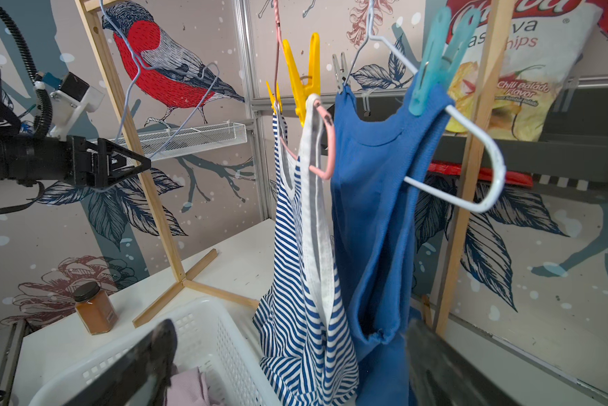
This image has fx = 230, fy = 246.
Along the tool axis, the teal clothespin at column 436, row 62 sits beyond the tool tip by 0.100 meters.
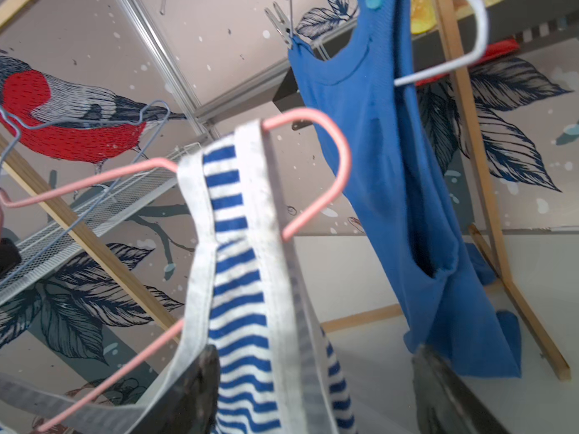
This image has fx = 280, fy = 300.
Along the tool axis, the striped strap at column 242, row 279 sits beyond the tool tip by 0.028 meters.
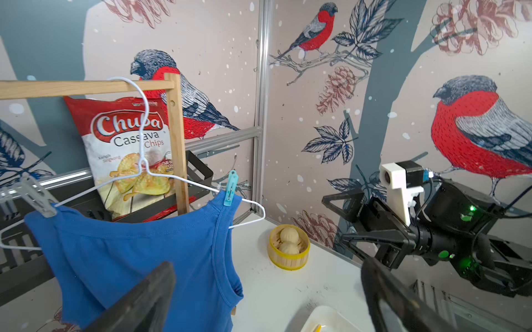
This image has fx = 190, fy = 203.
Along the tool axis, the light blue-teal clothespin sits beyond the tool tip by 0.195 meters.
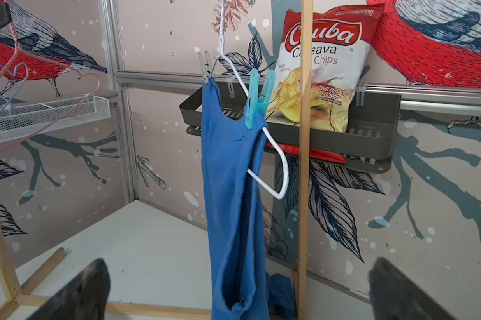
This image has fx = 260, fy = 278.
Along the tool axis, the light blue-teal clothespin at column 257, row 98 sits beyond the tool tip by 0.172 meters.
